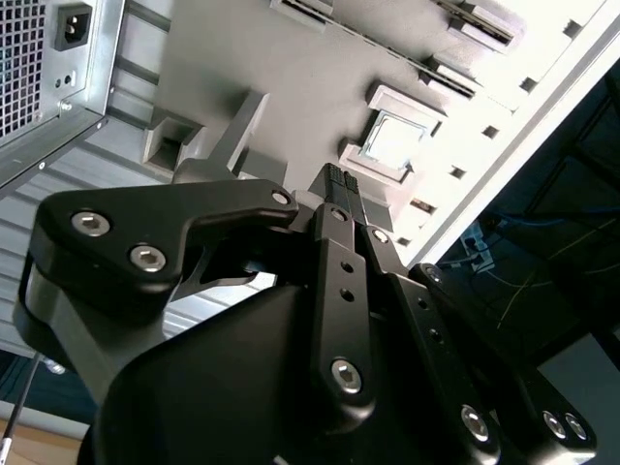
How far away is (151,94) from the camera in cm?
29.0

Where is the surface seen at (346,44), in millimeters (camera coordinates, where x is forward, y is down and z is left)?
(260, -127, -25)

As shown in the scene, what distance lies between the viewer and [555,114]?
285mm

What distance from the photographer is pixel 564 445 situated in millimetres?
79

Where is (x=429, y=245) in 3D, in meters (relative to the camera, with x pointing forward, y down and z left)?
(0.362, 0.014, -0.114)

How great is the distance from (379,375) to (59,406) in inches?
49.36

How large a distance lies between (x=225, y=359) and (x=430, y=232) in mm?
315

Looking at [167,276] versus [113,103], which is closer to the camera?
[167,276]

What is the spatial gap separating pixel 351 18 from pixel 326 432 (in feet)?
0.843

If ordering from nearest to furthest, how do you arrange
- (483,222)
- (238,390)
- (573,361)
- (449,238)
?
(238,390) → (449,238) → (483,222) → (573,361)

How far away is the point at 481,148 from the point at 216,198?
0.267 m

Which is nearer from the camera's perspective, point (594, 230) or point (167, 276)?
point (167, 276)

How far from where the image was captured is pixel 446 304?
0.114 metres

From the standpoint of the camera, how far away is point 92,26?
0.820ft

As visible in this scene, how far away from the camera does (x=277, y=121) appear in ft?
0.957

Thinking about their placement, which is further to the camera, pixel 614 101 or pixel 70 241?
pixel 614 101

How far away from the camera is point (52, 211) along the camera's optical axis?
2.78 inches

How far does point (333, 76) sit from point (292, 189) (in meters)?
0.097

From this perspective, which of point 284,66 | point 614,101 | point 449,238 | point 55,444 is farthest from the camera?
point 614,101

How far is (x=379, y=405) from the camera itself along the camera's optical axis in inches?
2.89

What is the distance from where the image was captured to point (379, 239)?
0.434 ft

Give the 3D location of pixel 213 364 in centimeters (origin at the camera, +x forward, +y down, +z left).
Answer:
(6.4, 2.2, 1.6)

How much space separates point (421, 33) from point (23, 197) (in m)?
0.364
